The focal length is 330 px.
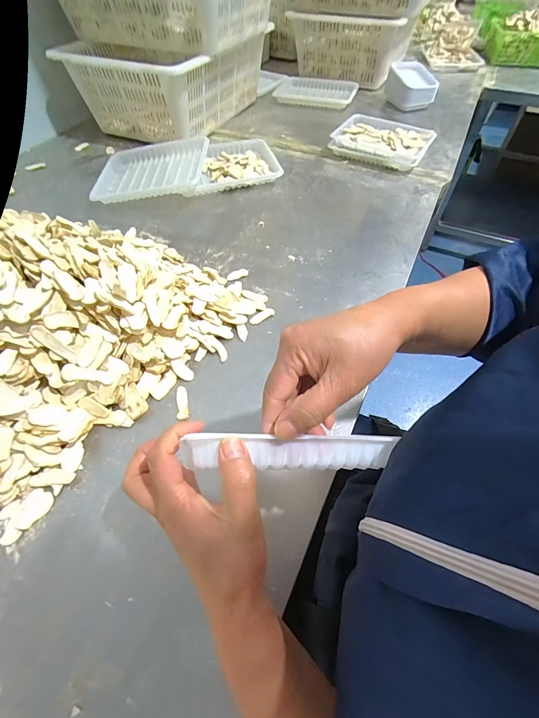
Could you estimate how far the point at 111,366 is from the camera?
0.457m

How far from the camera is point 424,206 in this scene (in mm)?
745

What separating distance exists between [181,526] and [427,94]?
138.2cm

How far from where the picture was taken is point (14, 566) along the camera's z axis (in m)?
0.362

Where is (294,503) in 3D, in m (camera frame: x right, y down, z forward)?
(0.030, 0.171, 0.392)

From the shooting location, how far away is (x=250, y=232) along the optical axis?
0.706 meters

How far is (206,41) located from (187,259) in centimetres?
60.3

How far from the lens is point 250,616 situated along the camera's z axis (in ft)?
0.730

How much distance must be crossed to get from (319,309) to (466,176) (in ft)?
8.116

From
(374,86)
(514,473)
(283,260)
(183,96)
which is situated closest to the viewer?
(514,473)

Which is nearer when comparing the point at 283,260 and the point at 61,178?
the point at 283,260

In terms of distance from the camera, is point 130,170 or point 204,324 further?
point 130,170

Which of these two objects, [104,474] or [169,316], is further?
[169,316]

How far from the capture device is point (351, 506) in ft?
1.066

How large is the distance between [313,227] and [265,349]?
0.330 meters

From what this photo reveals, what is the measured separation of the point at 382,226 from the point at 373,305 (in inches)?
21.12

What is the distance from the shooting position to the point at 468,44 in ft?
4.754

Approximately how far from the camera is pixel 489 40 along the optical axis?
1.454 metres

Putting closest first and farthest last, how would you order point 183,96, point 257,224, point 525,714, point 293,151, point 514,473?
point 525,714 → point 514,473 → point 257,224 → point 183,96 → point 293,151

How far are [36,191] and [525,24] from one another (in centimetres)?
189.8

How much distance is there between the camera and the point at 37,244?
41.7cm

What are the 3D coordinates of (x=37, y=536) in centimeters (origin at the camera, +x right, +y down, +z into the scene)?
(-26.5, 20.4, 37.9)

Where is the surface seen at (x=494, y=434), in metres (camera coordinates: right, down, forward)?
(0.134, 0.045, 0.196)
